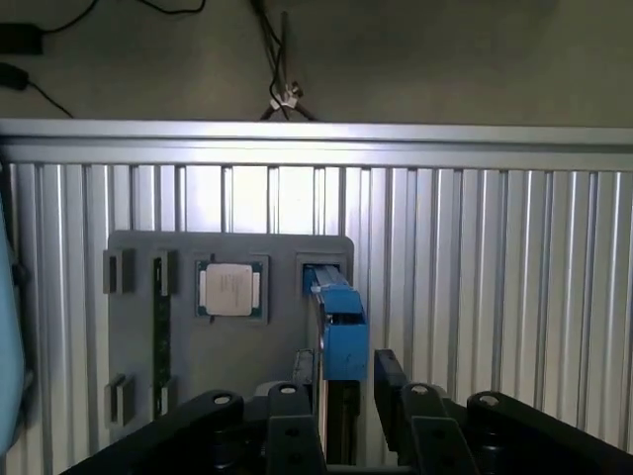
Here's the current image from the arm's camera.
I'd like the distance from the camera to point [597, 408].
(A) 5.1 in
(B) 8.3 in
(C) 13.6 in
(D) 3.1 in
(C) 13.6 in
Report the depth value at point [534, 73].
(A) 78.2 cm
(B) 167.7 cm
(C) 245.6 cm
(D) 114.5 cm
(D) 114.5 cm
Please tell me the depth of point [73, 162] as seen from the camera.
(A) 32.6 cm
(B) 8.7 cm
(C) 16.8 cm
(A) 32.6 cm
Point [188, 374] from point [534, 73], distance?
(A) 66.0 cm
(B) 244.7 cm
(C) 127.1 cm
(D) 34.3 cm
(C) 127.1 cm
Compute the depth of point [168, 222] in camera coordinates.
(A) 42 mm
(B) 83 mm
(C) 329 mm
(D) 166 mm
(C) 329 mm
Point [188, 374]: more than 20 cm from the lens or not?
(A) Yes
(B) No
(A) Yes
